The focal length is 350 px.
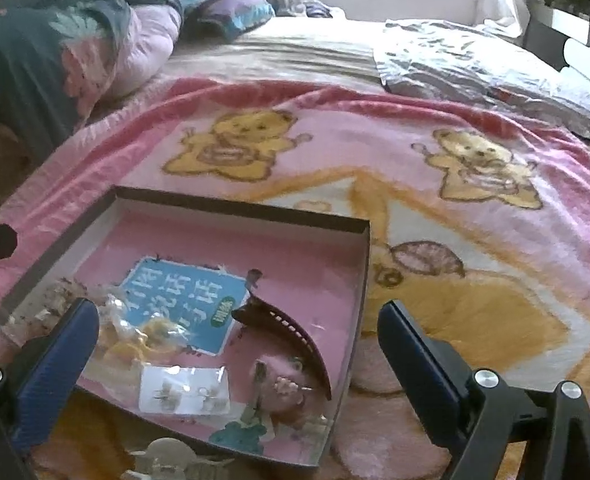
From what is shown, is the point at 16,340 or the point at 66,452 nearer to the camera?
the point at 66,452

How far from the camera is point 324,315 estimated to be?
29.1 centimetres

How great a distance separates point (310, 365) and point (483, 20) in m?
2.83

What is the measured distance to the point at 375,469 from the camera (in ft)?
0.66

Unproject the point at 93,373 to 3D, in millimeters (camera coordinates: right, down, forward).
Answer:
(-150, 108, 226)

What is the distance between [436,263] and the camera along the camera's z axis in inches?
13.26

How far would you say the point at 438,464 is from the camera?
19.6 cm

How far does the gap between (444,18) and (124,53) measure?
8.352 ft

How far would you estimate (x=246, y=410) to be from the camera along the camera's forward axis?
22.6 centimetres

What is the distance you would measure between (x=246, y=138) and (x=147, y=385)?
1.310 ft

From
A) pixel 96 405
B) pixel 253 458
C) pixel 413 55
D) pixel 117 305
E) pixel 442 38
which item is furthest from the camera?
pixel 442 38

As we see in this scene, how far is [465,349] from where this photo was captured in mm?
264

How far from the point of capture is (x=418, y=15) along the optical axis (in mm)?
2150

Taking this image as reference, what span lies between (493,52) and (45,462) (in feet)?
5.05

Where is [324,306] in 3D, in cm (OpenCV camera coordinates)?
(2.6, 5.7, 29.8)

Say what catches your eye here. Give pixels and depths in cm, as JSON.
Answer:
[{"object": "white clip", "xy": [173, 467], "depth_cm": 17.0}, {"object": "earring card", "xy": [184, 389], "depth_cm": 22.3}]

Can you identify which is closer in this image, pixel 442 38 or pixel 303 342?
pixel 303 342

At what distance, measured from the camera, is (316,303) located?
0.985 ft
